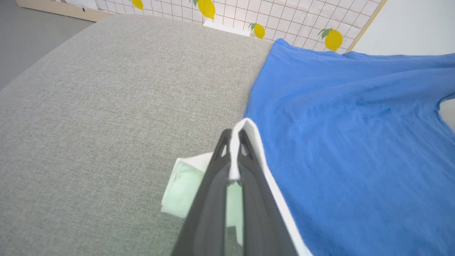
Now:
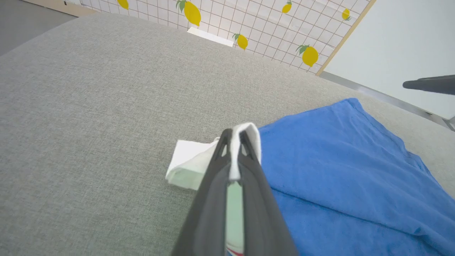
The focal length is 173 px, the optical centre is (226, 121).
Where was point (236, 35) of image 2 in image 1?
[252, 25]
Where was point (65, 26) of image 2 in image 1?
[86, 31]
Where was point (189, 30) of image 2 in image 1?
[205, 24]
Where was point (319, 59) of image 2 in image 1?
[343, 42]
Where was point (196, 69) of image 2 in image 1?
[220, 64]
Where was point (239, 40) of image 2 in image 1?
[255, 30]
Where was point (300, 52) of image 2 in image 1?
[323, 37]
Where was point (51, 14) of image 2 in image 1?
[71, 21]
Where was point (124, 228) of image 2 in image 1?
[165, 237]
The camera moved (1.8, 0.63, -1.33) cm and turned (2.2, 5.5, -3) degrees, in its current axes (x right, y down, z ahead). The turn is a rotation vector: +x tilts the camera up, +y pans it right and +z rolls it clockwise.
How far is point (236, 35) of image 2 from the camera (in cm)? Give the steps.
In image 1: (252, 25)
Lens distortion: small
With the camera's turn undone = (252, 25) rotated by (-2.2, -5.5, 3) degrees = (240, 36)
Disparity in x = 240 − 236 = 4 px, too small to triangulate
Depth by eye ≈ 83.8 cm
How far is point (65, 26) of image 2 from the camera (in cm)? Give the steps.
In image 1: (86, 31)
Lens distortion: too large to triangulate
Depth by eye ≈ 29.8 cm
